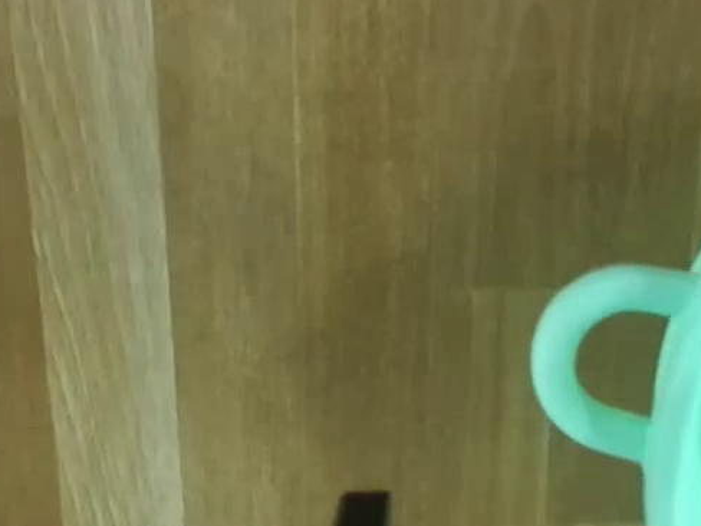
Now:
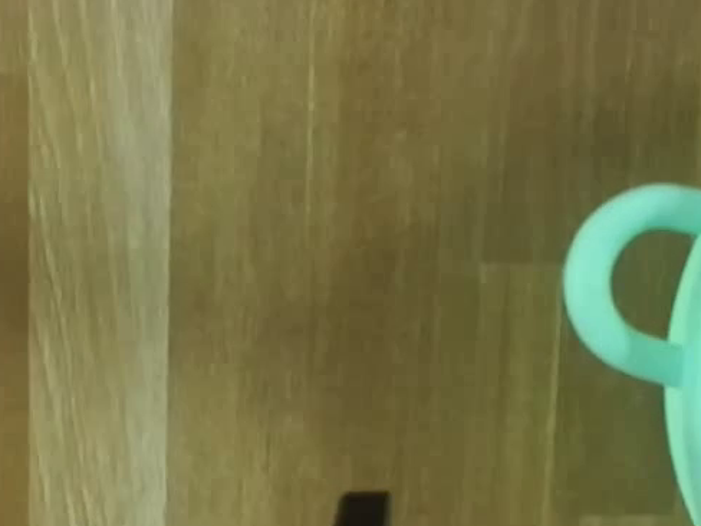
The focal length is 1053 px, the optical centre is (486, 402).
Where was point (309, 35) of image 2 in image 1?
[291, 65]
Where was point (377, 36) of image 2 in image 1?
[360, 63]
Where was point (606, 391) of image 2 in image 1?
hidden
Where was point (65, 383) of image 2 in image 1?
[83, 405]
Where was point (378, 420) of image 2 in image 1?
[377, 437]
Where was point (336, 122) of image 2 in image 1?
[323, 153]
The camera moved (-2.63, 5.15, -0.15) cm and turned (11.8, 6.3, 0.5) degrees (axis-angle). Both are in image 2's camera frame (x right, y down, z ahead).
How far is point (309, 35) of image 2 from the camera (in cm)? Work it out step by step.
Same point in image 1: (291, 65)
Lens distortion: small
With the camera's turn undone = (291, 65) rotated by (-11.8, -6.3, -0.5) degrees = (177, 289)
Parallax in y = 289 - 35 = 254 px
Pixels from centre = 289 - 402 = -113 px
Depth = (focal length * move down - pixels from centre * move ahead) / parallax = (1053 * 5.15 - (-113) * (-0.15)) / 254 = (5422.95 - 16.95) / 254 = 5406 / 254 = 21.3 cm
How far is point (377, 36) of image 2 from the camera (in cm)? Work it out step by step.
Same point in image 1: (360, 63)
Lens distortion: small
With the camera's turn undone = (360, 63) rotated by (-11.8, -6.3, -0.5) degrees = (246, 288)
Parallax in y = 288 - 36 = 252 px
Pixels from centre = 288 - 402 = -114 px
Depth = (focal length * move down - pixels from centre * move ahead) / parallax = (1053 * 5.15 - (-114) * (-0.15)) / 252 = (5422.95 - 17.1) / 252 = 5405.85 / 252 = 21.5 cm
